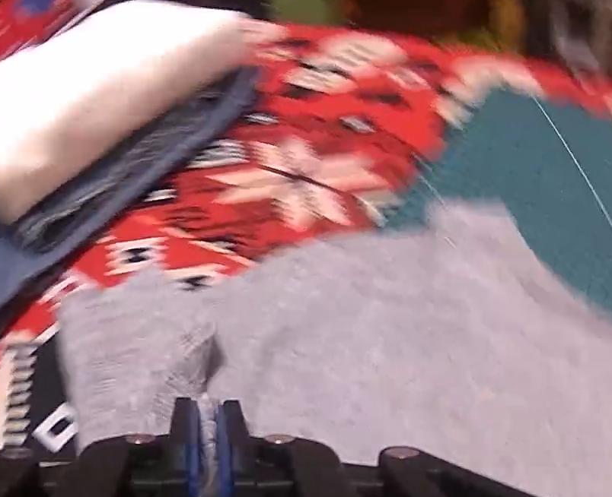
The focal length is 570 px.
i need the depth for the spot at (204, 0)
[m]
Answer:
1.913 metres
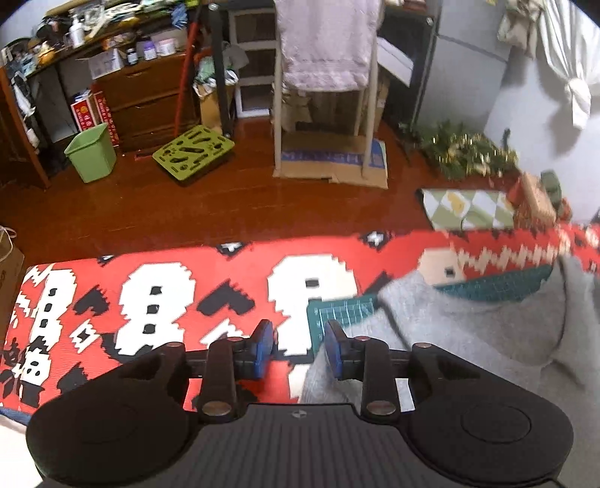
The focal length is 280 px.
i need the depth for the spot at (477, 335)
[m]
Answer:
0.181 metres
